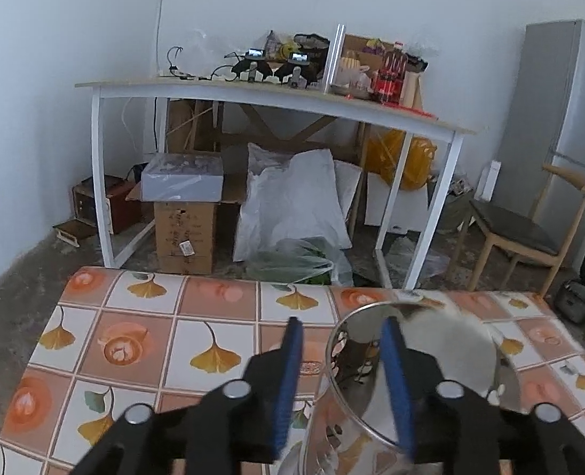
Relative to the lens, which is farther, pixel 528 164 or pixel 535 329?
pixel 528 164

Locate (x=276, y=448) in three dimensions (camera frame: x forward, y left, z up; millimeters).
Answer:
(64, 5, -48)

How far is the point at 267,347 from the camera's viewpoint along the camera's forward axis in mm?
341

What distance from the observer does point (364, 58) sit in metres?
1.509

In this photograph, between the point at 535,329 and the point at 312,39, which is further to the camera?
the point at 312,39

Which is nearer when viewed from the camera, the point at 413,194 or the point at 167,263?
the point at 167,263

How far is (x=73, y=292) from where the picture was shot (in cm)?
35.5

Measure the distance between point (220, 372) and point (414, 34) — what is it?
2158 millimetres

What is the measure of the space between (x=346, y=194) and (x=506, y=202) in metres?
1.181

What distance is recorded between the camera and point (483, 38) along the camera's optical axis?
64.17 inches

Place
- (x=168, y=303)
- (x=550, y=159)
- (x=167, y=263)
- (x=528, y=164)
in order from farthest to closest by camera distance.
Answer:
(x=528, y=164), (x=550, y=159), (x=167, y=263), (x=168, y=303)

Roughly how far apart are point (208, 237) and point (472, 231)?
5.852 ft

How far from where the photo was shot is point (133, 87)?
2.645 ft

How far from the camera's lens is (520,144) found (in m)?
1.676

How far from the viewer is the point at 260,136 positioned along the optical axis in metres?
1.769

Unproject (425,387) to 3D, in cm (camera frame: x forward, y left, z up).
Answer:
(7.5, -3.4, -3.9)

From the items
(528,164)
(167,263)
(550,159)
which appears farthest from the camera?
(528,164)

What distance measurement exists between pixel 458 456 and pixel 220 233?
1.408 m

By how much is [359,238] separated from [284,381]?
1.654m

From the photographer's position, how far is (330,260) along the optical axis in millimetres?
1001

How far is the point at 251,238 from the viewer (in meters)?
1.323

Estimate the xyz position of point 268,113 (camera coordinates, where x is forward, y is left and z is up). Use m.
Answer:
(1.941, 0.166, 0.765)

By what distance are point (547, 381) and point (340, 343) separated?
0.370 metres
